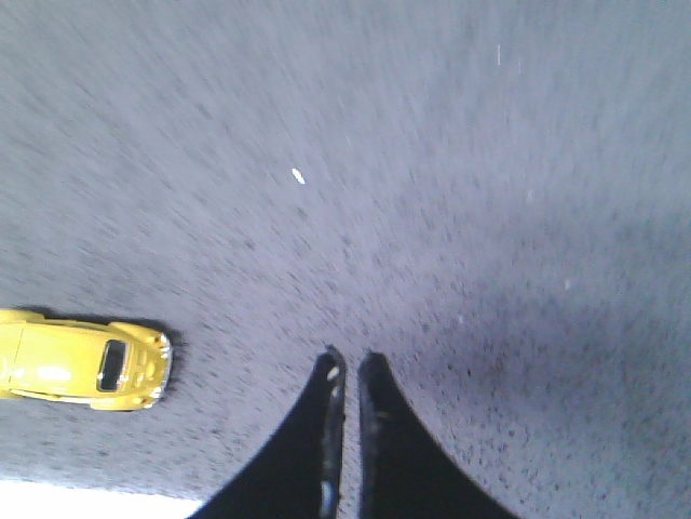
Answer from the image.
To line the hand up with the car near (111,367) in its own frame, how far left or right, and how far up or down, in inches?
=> 4.8 inches left and 3.3 inches down
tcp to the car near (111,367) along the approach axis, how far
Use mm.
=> 141 millimetres
